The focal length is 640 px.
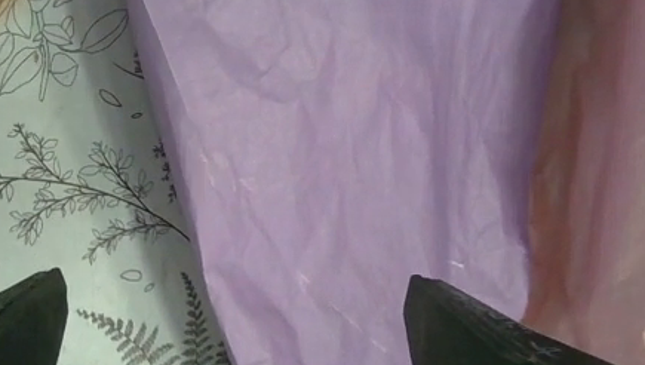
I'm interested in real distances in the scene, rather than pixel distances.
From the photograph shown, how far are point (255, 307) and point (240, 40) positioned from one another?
0.283 feet

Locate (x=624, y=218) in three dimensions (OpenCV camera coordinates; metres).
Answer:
(0.132, 0.017, 0.298)

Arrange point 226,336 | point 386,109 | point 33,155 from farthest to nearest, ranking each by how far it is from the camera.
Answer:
point 386,109
point 226,336
point 33,155

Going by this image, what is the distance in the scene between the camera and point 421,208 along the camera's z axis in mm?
262

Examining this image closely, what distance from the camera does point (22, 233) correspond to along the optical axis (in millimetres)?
176

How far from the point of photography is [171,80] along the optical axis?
0.169 meters

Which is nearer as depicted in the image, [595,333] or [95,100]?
[95,100]

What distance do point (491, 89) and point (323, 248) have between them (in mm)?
103

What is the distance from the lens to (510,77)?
11.10 inches

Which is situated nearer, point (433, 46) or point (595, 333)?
point (433, 46)

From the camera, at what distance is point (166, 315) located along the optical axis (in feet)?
0.729

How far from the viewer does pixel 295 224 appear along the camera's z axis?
21.6 centimetres

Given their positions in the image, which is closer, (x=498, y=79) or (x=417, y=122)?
(x=417, y=122)

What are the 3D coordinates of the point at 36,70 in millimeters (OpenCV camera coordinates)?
(-82, -32, 174)

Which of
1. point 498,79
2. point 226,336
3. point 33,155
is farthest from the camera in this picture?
point 498,79

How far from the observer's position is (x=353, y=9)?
0.210 metres

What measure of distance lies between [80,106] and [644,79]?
0.226m

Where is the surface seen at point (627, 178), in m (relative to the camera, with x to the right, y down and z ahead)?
(0.131, -0.001, 0.294)

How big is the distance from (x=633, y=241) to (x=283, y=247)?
172 mm

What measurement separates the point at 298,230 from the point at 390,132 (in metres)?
0.052

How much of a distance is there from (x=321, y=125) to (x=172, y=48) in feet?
0.204

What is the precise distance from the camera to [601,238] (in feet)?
1.007

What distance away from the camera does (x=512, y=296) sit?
0.318 metres
